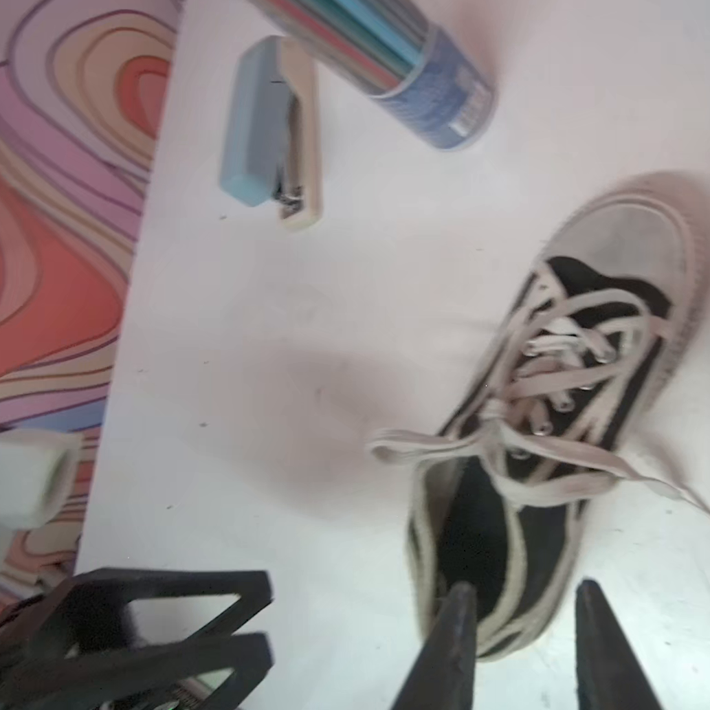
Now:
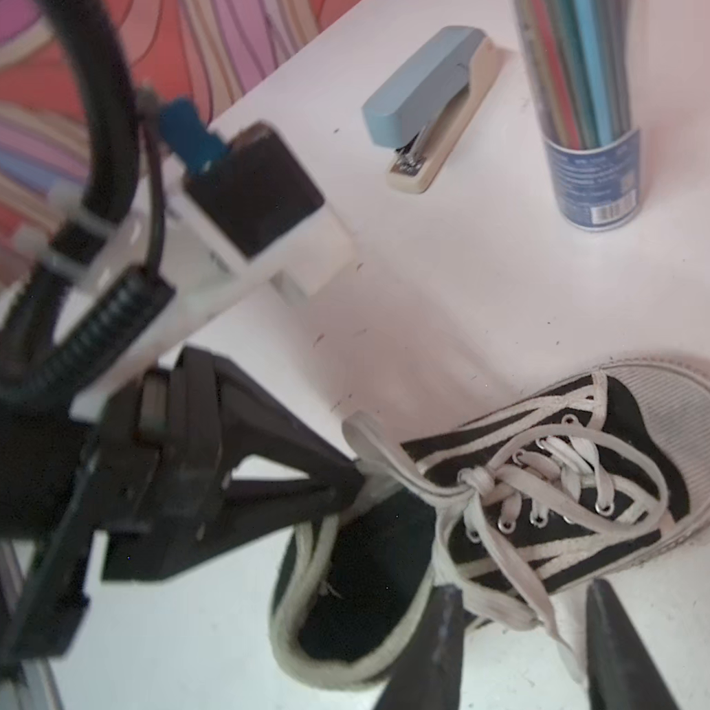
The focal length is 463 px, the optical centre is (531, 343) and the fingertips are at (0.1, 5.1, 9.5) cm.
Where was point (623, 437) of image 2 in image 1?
[585, 291]
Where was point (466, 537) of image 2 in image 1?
[516, 459]
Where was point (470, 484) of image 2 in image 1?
[490, 417]
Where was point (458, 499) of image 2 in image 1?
[489, 434]
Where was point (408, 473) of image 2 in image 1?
[440, 445]
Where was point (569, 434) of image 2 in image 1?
[543, 326]
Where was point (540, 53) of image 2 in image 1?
[303, 29]
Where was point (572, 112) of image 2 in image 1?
[367, 57]
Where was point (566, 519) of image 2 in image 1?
[583, 388]
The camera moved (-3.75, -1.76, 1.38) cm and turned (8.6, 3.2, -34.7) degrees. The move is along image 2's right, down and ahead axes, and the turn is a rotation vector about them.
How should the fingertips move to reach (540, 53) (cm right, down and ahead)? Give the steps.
In image 1: (303, 29)
Lens distortion: small, but non-square pixels can throw off triangulation
Estimated depth ≈ 23.7 cm
Right of the camera ≈ 0.5 cm
Down from the camera ≈ -13.9 cm
Offset = (right, down, depth) − fingertips = (0.5, -13.9, 23.7) − (0.1, 5.1, 9.5) = (0.4, -19.0, 14.2) cm
Between the fingers? no
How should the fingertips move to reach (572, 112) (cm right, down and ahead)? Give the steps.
In image 1: (367, 57)
Lens distortion: small, but non-square pixels can throw off triangulation
Estimated depth ≈ 25.8 cm
Right of the camera ≈ 2.3 cm
Down from the camera ≈ -12.0 cm
Offset = (right, down, depth) − fingertips = (2.3, -12.0, 25.8) − (0.1, 5.1, 9.5) = (2.2, -17.1, 16.3) cm
Between the fingers? no
